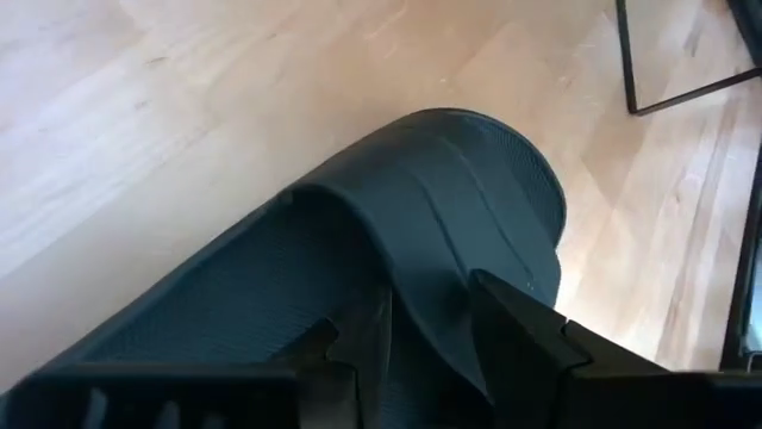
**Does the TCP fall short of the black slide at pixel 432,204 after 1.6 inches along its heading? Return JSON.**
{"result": false}

